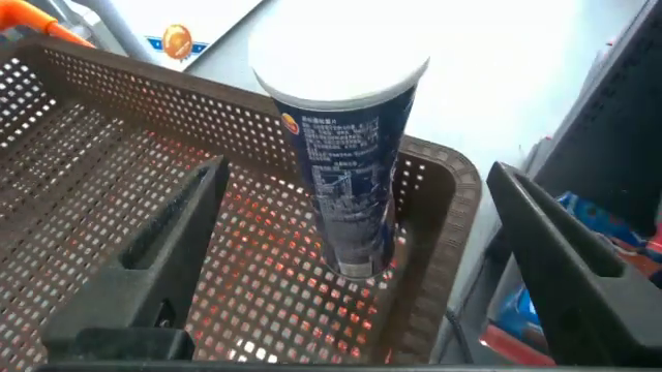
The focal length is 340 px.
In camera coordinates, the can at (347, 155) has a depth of 15.5 centimetres.
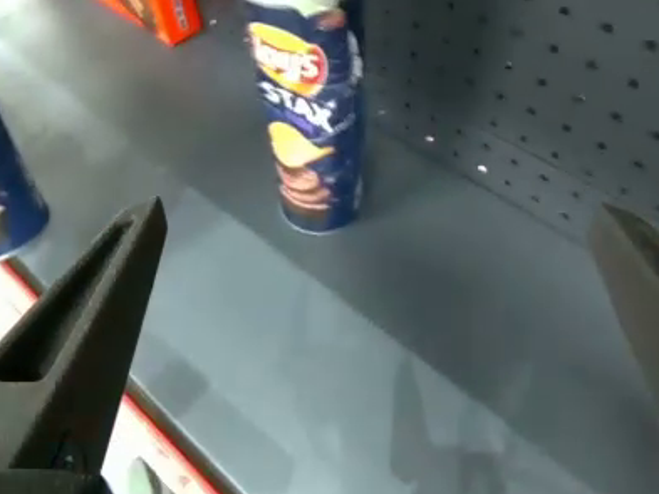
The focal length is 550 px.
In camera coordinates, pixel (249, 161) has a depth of 48.4 centimetres.
